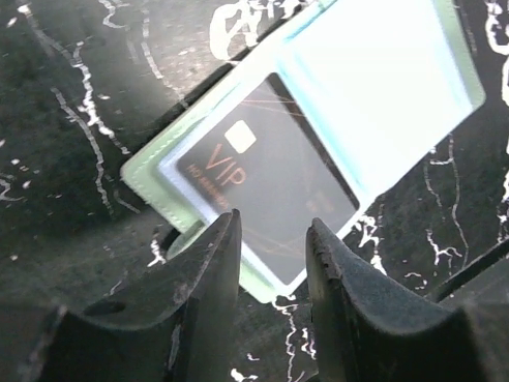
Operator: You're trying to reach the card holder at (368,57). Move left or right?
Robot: right
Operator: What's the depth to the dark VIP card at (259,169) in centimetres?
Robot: 19 centimeters
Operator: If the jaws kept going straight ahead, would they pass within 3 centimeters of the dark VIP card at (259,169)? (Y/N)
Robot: Y
